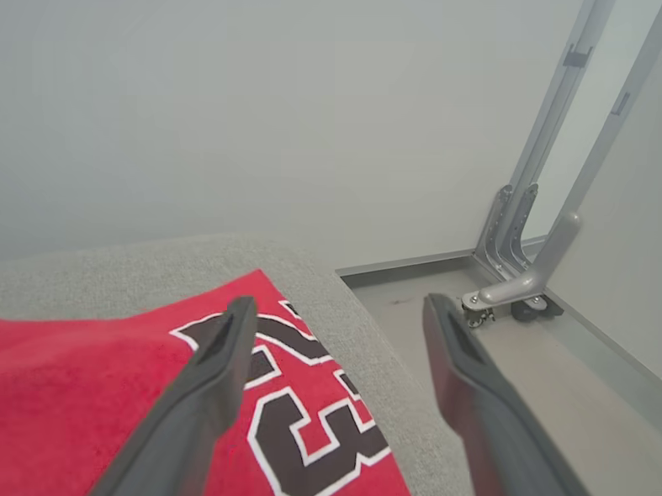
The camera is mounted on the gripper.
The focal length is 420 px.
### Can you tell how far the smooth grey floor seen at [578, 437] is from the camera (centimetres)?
67.0 cm

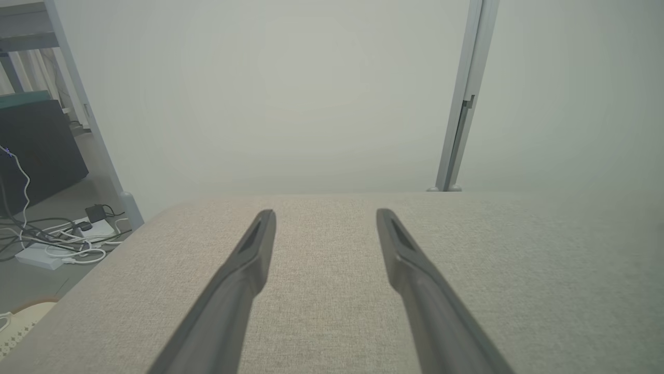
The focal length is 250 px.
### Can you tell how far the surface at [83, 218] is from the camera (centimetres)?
101.7 cm

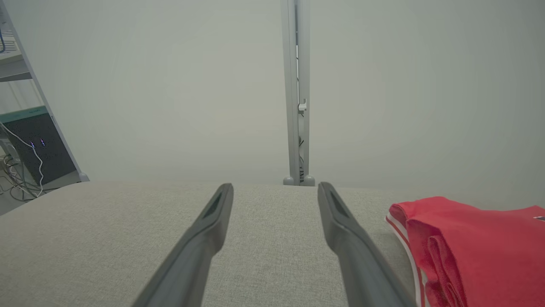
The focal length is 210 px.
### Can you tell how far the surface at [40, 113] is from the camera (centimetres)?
127.1 cm

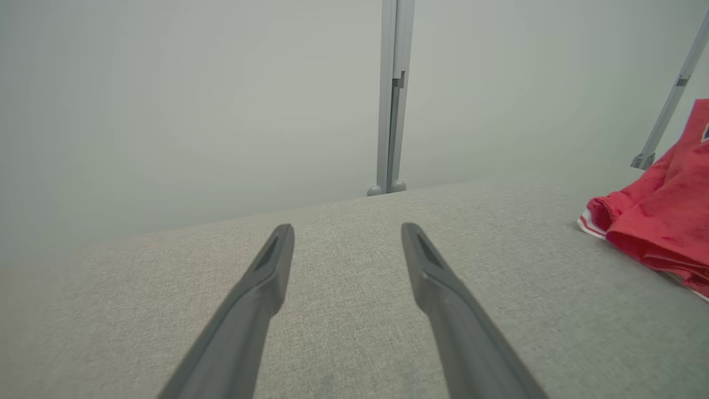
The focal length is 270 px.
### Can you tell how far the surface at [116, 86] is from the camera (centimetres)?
44.8 cm

